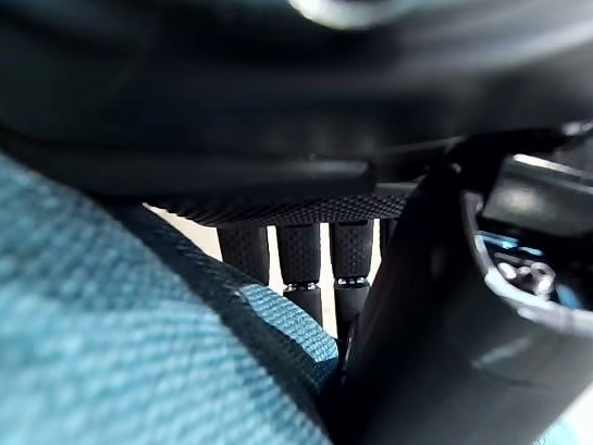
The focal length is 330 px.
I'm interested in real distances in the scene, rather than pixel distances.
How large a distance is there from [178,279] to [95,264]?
1.5 centimetres

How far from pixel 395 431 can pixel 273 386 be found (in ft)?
0.088

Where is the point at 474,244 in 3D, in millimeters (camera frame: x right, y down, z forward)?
(28, 3, 49)

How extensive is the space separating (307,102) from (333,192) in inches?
0.87

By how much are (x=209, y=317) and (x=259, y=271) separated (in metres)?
0.070

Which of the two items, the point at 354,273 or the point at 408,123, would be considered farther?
the point at 354,273

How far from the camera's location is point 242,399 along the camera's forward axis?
0.057 meters

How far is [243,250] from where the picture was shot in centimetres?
12.8

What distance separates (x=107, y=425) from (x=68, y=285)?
0.76 inches

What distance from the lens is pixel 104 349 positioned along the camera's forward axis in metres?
0.045

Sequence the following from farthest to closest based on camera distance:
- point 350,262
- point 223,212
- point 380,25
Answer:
point 350,262
point 223,212
point 380,25

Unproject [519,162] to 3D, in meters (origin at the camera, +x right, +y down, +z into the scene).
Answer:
(0.036, -0.010, 0.051)

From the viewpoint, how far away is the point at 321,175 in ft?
0.216

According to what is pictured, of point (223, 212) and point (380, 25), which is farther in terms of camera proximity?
point (223, 212)

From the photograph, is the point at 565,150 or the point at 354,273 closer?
the point at 565,150

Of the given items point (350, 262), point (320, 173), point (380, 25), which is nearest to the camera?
point (380, 25)

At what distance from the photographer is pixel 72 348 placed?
42 mm

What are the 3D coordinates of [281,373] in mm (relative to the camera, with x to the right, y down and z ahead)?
(-3, 34, 72)

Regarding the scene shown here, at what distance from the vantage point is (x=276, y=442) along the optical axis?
5.9 centimetres

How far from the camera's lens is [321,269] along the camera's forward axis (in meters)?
0.137

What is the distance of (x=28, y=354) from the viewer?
0.126 feet

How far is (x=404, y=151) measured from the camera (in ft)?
0.198

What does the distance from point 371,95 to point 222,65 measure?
22 mm
